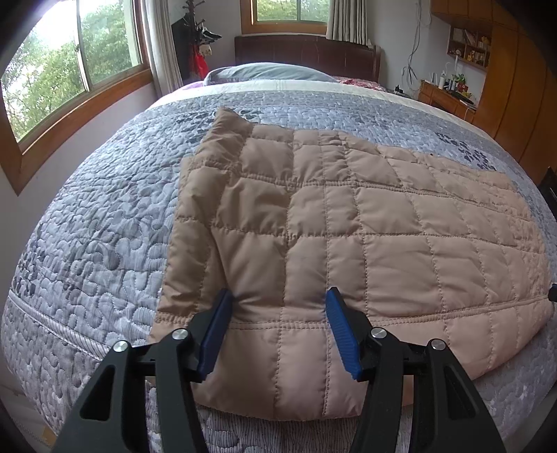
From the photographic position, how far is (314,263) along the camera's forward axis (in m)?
0.12

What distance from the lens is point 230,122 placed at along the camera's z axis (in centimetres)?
18.6

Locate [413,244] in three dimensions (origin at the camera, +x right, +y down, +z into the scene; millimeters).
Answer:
(95, 5, 129)

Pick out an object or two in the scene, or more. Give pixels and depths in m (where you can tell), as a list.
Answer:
- quilted jacket (348, 226): 0.138 m
- smaller window (279, 14)

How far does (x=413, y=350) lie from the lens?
65 millimetres

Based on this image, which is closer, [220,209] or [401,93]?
[220,209]

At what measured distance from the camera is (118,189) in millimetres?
241

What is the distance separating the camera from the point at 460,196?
166 millimetres

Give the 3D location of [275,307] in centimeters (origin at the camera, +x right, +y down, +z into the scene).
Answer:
(-0.2, 3.8, 11.4)

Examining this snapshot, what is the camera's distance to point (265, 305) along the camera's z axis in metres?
0.11

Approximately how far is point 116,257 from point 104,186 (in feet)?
0.55

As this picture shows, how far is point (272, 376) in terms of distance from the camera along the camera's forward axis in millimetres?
93

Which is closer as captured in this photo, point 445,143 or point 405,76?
point 445,143

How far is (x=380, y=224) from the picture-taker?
0.452ft

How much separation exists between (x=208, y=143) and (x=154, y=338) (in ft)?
0.49

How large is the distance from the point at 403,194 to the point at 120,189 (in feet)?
1.13

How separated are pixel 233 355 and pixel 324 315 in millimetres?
54
